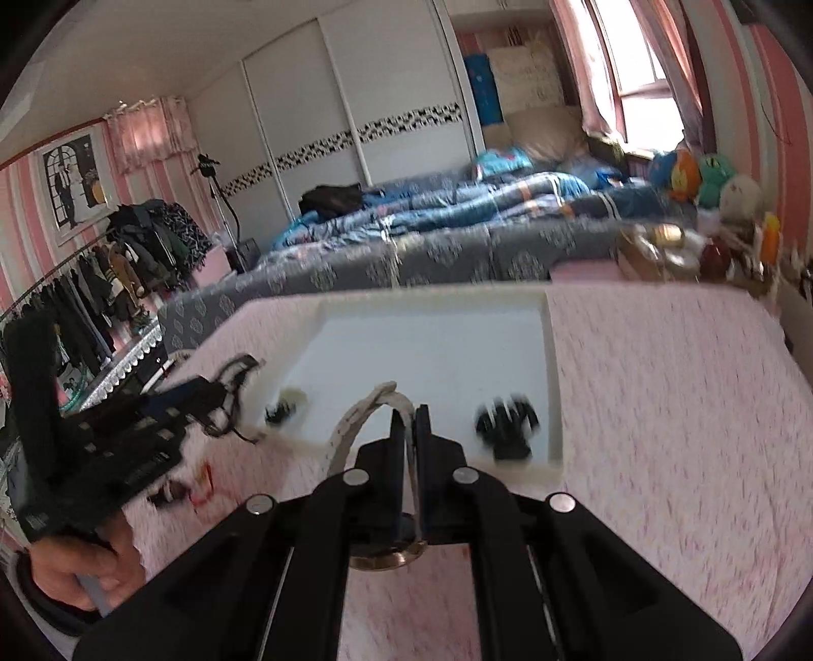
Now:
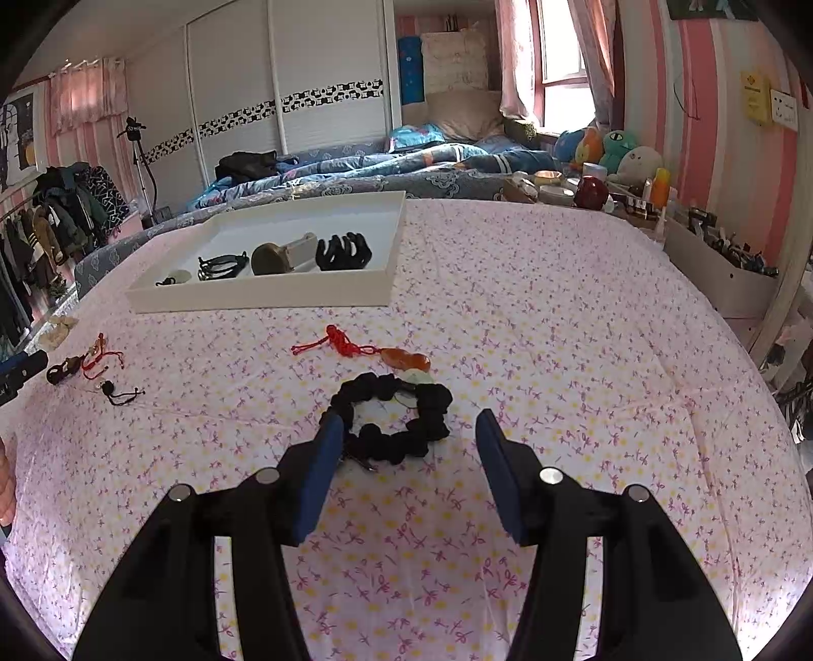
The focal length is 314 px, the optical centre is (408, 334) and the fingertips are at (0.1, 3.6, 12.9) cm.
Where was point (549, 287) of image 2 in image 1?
[700, 436]
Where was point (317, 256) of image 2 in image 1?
[480, 429]
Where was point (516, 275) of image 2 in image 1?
[672, 423]
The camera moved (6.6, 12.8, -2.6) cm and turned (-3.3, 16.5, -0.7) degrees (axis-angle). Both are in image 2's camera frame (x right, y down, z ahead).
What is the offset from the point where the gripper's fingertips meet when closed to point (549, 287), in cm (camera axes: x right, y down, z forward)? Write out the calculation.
Same point in image 1: (700, 436)
Lens distortion: too large to triangulate
Depth by eye ≈ 27.0 cm
Right of the camera ≈ 13.2 cm
Down from the camera ≈ -4.5 cm
From the fingertips = (right, down, depth) - fingertips = (13.2, -4.5, 27.0) - (0.1, 3.6, 12.9) = (13.1, -8.1, 14.1) cm
Would the fingertips close on that exact spot? no
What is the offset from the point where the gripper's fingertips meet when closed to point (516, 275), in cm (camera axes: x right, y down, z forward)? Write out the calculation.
Same point in image 1: (672, 423)
Lens distortion: too large to triangulate
Depth by eye ≈ 28.8 cm
Right of the camera ≈ 10.5 cm
Down from the camera ≈ -5.7 cm
From the fingertips = (right, down, depth) - fingertips = (10.5, -5.7, 28.8) - (0.1, 3.6, 12.9) = (10.4, -9.3, 15.9) cm
Would the fingertips close on that exact spot? no
